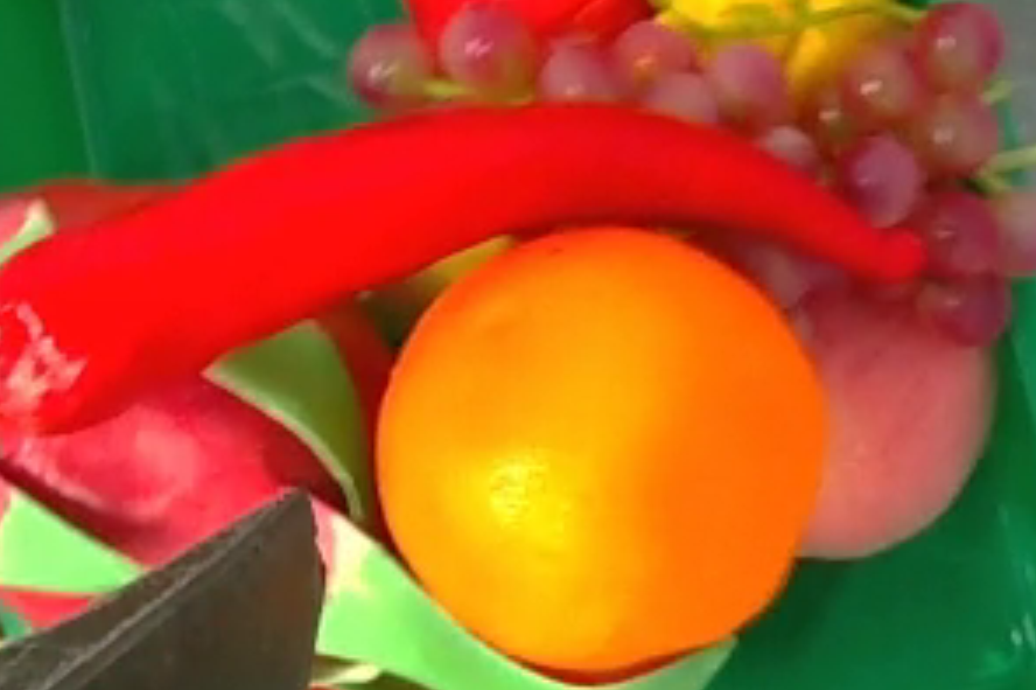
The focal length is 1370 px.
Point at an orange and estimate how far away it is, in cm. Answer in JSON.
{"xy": [603, 415], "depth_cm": 20.9}
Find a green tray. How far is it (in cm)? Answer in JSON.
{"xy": [159, 22], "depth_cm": 37.1}
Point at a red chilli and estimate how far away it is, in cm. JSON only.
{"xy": [113, 309], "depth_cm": 20.5}
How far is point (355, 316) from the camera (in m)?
0.258
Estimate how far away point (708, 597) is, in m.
0.218
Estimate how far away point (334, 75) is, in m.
0.368
